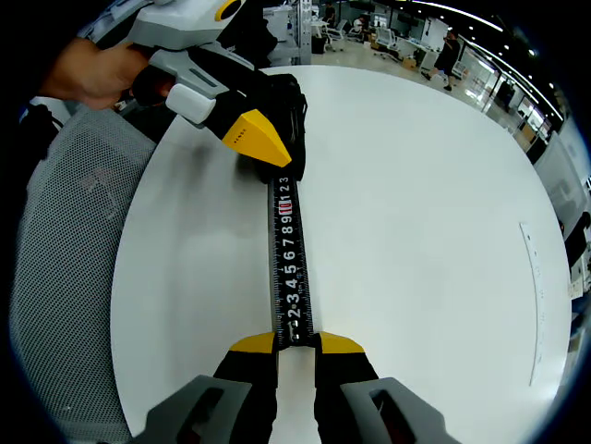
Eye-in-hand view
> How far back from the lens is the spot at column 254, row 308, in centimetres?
13.1
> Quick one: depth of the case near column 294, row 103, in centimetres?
13.7
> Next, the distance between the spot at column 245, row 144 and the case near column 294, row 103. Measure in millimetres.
58
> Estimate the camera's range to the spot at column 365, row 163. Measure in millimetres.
178
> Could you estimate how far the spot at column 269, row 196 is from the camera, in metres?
0.148
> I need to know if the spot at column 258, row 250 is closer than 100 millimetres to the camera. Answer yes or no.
no
